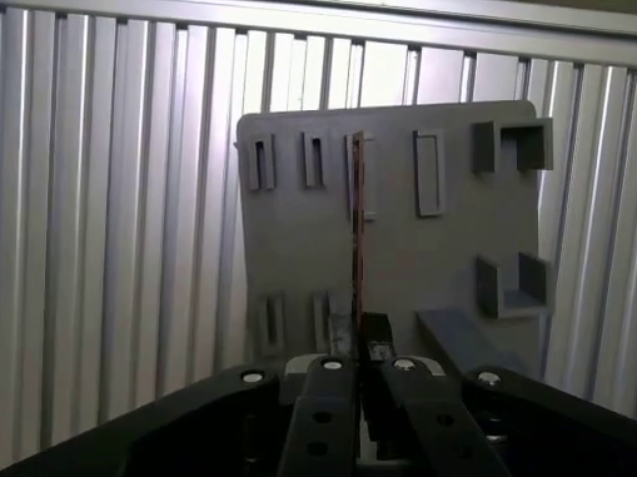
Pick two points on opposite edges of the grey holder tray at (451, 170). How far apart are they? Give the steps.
True size ≈ 20.6 cm
Opposite edges: (245, 240), (537, 237)
Size in the image = √((537 - 245)² + (240 - 237)²) = 292 px
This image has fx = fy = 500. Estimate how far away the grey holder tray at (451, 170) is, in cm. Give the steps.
Depth = focal length · true size / size in the image = 500 · 20.6 / 292 = 35.3 cm
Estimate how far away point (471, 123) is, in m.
0.34
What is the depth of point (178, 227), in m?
0.34
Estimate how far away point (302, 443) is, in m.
0.08
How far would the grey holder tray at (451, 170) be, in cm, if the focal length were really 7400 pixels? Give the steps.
Depth = focal length · true size / size in the image = 7400 · 20.6 / 292 = 522.1 cm
